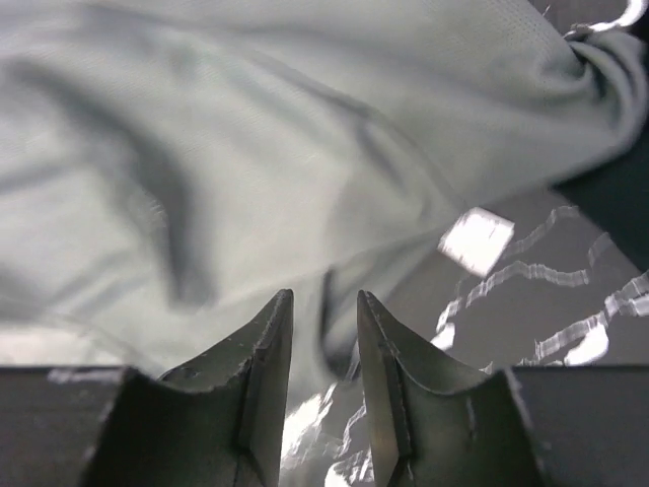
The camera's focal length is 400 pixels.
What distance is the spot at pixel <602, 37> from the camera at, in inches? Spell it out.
Six inches
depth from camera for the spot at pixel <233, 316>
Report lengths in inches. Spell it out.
Nine inches
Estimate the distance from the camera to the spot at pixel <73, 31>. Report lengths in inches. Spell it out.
Seven inches
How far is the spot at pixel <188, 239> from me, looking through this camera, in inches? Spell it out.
Nine inches
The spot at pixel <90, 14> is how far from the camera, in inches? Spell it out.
Seven inches
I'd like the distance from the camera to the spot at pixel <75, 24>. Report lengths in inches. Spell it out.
Seven inches
